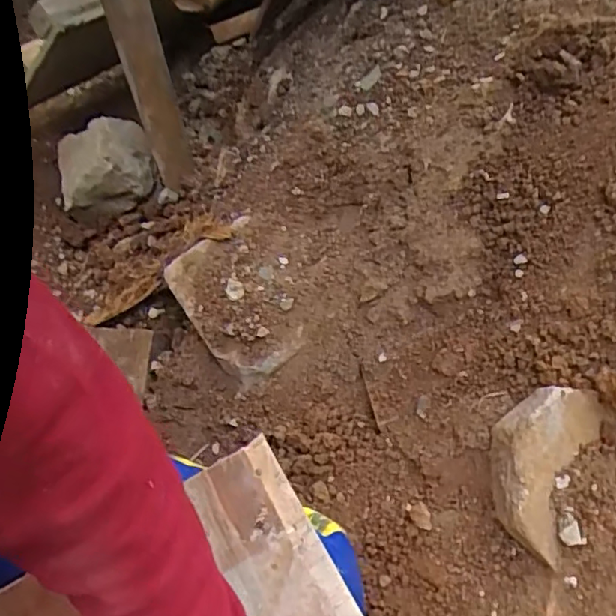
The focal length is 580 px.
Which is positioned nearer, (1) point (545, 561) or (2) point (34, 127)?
(1) point (545, 561)

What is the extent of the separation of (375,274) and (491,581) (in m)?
0.348

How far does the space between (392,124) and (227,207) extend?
264mm

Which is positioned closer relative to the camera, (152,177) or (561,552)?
(561,552)

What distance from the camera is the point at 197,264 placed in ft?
2.541

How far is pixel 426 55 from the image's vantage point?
76.0 centimetres

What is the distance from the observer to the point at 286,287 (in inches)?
28.83

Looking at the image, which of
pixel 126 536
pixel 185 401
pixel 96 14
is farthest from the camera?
pixel 96 14

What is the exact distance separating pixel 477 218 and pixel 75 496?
48.6 centimetres

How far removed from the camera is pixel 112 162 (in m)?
1.017

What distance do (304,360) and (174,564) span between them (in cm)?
39.5

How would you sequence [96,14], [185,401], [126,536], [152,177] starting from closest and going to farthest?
[126,536]
[185,401]
[96,14]
[152,177]

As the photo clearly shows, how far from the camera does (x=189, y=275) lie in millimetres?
772

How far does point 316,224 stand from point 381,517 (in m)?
0.372

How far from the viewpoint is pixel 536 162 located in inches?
23.79

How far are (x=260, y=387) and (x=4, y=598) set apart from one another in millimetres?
363

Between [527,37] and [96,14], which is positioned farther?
[96,14]

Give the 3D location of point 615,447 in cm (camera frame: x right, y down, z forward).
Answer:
(26.8, 12.2, 50.6)

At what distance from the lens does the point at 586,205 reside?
579mm

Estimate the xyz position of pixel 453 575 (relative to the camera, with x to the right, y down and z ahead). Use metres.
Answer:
(0.134, 0.248, 0.537)

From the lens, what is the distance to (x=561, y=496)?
497 millimetres

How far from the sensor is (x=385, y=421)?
2.127 ft

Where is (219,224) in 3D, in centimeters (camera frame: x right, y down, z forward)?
(-12.2, -11.4, 79.6)
